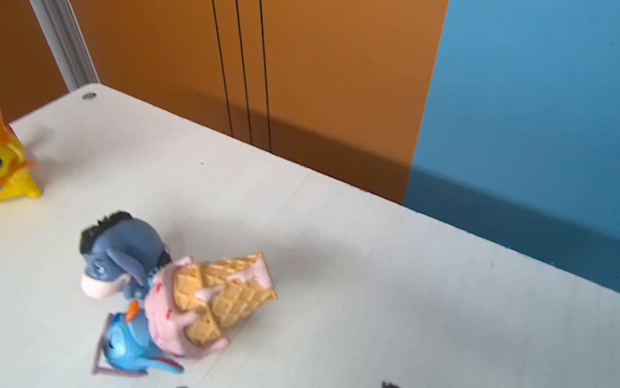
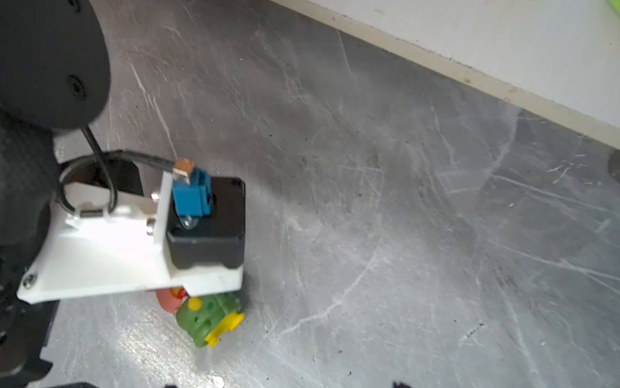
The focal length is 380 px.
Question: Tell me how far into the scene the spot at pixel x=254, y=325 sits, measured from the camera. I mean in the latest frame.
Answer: 26.3 centimetres.

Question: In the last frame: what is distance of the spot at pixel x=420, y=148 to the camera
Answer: 26.3 centimetres.

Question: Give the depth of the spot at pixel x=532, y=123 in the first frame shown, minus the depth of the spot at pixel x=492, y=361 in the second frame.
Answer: 12.4 centimetres.

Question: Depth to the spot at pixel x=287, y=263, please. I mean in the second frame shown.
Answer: 26.6 centimetres.

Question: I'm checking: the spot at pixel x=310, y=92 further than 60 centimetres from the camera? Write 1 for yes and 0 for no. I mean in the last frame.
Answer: 0

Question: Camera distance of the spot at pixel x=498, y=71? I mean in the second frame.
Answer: 19.7 centimetres.

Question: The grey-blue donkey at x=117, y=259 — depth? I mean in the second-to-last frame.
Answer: 16.1 centimetres.

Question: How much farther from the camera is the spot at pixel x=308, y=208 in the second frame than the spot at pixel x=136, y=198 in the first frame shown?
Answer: 3.6 centimetres.

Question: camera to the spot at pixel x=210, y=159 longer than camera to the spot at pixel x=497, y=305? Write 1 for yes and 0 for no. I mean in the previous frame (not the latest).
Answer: 1

